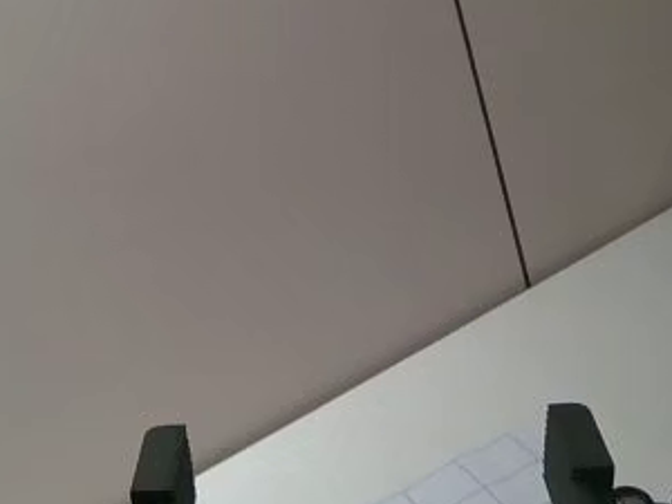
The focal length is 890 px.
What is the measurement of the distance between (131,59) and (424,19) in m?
0.21

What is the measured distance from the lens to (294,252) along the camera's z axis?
59.8cm

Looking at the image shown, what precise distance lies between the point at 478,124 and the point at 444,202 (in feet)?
0.21

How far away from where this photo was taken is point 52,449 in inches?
21.59

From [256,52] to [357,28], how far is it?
0.07 meters

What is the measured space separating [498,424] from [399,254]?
0.14 m

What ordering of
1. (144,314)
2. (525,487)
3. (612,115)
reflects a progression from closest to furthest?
1. (525,487)
2. (144,314)
3. (612,115)

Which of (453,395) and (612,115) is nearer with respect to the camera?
(453,395)

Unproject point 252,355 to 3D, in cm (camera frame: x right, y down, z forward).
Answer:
(-5.6, 6.7, 60.0)

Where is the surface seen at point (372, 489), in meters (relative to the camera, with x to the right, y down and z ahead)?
(0.021, 0.137, 0.533)

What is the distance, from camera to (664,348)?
58.4 centimetres

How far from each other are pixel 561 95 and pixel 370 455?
0.31m

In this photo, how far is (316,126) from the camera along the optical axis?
0.58m

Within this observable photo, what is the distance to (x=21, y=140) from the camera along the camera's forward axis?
497 millimetres

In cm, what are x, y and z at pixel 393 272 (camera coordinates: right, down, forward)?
(4.1, 1.3, 64.0)

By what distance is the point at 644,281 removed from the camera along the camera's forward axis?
661 millimetres

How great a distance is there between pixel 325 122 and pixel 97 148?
15.3 cm

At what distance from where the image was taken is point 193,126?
0.54 m

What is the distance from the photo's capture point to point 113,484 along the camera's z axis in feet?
1.88

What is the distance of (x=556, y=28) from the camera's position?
0.66 metres

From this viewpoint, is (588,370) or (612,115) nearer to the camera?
(588,370)

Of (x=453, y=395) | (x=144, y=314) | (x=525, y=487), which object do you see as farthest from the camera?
(x=453, y=395)
